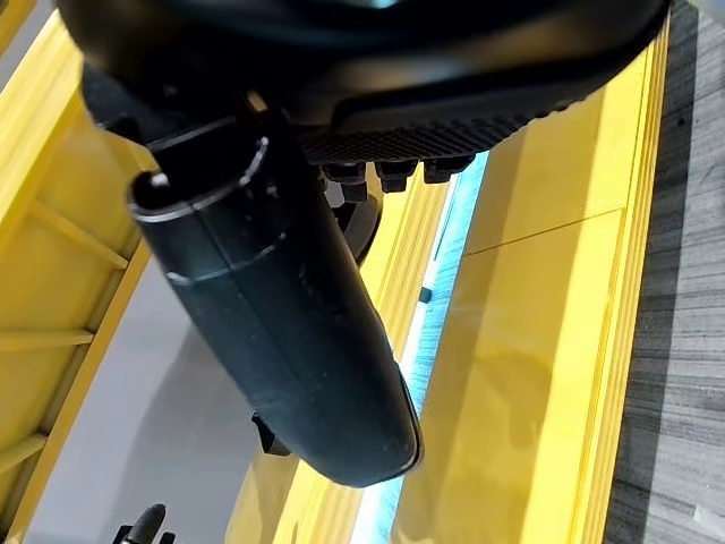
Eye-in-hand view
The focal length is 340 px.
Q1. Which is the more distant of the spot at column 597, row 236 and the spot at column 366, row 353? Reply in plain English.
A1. My answer is the spot at column 597, row 236.

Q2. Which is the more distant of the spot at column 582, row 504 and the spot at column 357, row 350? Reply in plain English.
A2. My answer is the spot at column 582, row 504.

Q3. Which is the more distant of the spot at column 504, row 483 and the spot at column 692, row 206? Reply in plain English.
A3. My answer is the spot at column 692, row 206.

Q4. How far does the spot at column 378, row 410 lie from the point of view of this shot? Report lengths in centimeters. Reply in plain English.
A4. I'd estimate 7.5 centimetres.

